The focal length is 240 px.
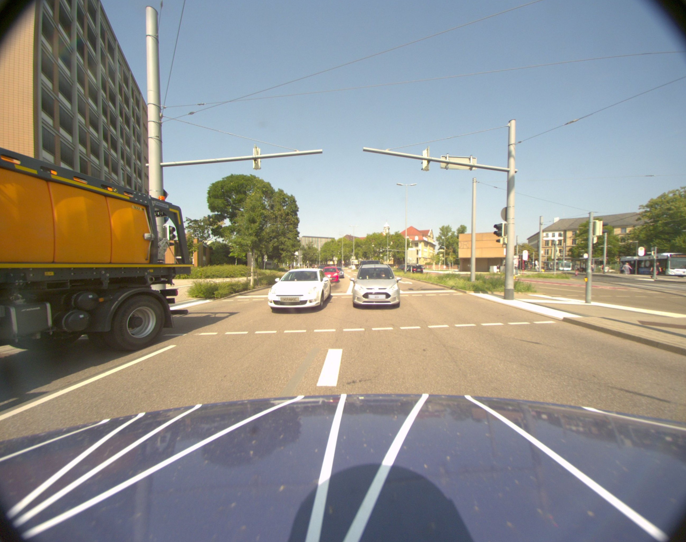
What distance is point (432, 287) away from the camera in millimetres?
16513

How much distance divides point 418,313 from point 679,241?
3565 inches

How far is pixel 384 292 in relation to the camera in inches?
336

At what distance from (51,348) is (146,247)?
6.85 ft

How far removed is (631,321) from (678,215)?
88.8 metres

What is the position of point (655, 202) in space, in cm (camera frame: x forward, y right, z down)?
(5982, 7780, -1711)

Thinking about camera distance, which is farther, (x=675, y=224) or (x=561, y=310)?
(x=675, y=224)

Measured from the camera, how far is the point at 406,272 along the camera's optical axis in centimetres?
2976

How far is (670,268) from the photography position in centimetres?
2958

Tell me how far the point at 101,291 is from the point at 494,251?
170 ft

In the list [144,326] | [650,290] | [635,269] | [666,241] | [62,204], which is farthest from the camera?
[666,241]

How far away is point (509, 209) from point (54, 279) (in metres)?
12.8

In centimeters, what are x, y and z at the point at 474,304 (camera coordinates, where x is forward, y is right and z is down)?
(967, 532, 135)

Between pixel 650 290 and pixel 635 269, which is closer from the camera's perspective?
pixel 650 290

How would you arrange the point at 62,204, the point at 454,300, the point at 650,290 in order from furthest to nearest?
the point at 650,290, the point at 454,300, the point at 62,204

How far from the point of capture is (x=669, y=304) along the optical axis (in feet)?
31.5

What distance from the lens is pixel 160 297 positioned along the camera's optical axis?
17.9 feet

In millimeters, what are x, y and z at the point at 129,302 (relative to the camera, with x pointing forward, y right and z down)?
(4474, -3929, 586)

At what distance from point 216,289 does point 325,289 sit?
6396mm

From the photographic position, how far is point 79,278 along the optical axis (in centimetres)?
374

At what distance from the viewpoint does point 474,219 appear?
625 inches

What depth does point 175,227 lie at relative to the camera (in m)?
5.74

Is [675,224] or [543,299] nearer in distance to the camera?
[543,299]
